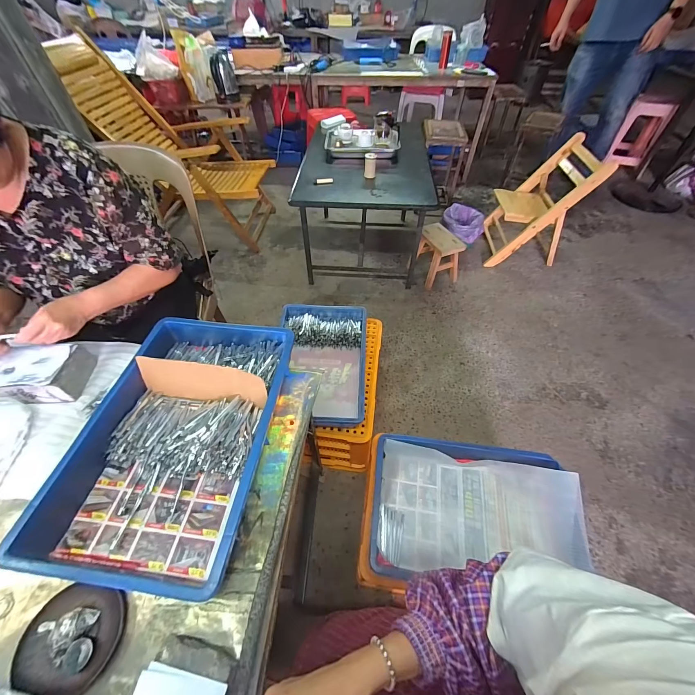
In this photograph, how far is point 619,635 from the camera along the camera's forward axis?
0.194 m

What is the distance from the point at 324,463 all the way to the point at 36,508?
0.698 m

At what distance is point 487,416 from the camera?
1123mm

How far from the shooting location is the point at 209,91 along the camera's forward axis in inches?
69.82

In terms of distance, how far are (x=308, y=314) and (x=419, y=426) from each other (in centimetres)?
56.4

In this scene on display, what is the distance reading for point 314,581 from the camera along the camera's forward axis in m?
0.845

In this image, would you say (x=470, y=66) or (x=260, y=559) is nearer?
(x=260, y=559)

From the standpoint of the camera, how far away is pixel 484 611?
1.036ft

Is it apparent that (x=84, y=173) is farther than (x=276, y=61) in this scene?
No

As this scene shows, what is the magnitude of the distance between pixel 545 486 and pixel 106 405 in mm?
896

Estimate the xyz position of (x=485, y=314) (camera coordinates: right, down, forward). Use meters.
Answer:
(0.642, -0.156, 1.427)

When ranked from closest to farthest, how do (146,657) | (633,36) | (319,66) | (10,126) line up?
(146,657) → (10,126) → (633,36) → (319,66)

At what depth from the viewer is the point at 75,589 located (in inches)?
16.19

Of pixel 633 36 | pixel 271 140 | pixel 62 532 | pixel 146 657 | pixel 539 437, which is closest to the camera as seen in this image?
pixel 146 657

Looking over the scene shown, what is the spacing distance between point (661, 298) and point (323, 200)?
149.0 cm

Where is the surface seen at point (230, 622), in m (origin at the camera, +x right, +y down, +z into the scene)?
(-0.153, 0.360, 0.399)

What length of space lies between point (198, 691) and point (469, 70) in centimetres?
264.6

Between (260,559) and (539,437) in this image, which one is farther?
(539,437)

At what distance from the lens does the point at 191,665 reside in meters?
0.345

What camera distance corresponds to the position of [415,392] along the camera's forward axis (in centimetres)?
119.3

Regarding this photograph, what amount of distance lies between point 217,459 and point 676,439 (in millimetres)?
1457

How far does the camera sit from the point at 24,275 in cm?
62.6

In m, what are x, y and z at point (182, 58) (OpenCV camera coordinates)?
(-0.866, -1.518, 1.605)
